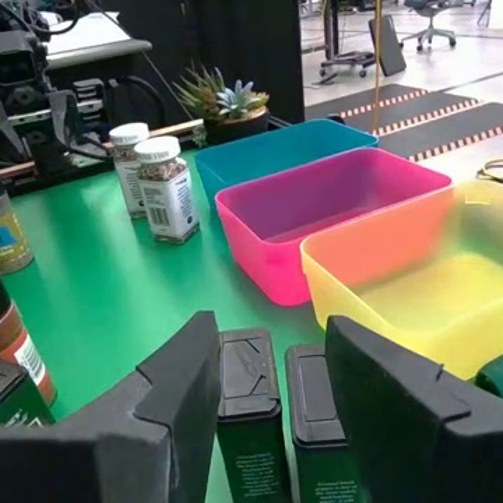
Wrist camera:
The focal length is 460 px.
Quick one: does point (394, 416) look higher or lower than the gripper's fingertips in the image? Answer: Lower
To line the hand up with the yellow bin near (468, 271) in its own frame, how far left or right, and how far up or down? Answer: Right by 0.190 meters, then down by 0.092 meters
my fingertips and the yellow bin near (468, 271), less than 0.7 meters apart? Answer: Yep
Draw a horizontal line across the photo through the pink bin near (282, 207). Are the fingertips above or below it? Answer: Below
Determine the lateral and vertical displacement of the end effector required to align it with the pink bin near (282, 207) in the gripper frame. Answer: Right by 0.042 meters, then down by 0.063 meters
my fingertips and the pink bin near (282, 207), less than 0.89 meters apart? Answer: Yep
